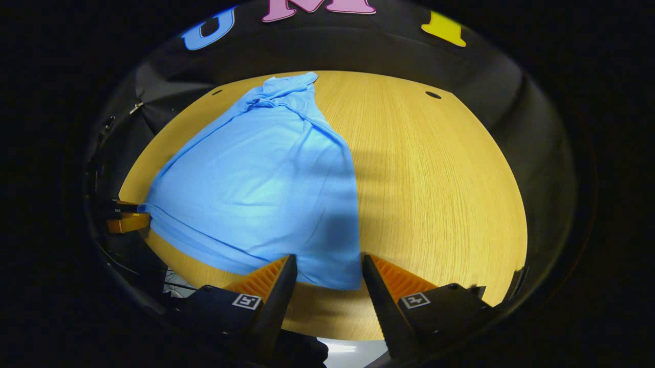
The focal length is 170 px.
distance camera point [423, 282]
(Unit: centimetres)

8.1 centimetres.

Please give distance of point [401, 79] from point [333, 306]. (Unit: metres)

0.750 metres.

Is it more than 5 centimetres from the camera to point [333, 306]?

Yes.

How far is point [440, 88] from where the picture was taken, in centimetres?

43.1 centimetres.

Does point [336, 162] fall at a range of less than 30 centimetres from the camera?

Yes.

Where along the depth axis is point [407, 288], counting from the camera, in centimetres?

7.9 centimetres.

